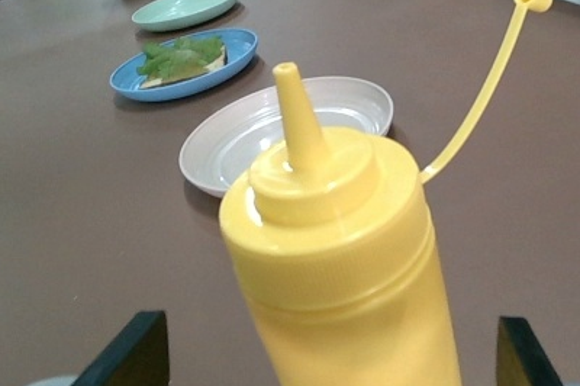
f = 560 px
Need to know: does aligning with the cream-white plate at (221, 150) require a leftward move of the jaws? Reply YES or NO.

YES

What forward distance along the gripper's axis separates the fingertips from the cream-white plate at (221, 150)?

approx. 37.0 centimetres

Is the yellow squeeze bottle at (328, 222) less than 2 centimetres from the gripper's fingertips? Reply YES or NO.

NO

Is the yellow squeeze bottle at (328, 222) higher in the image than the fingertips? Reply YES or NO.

YES

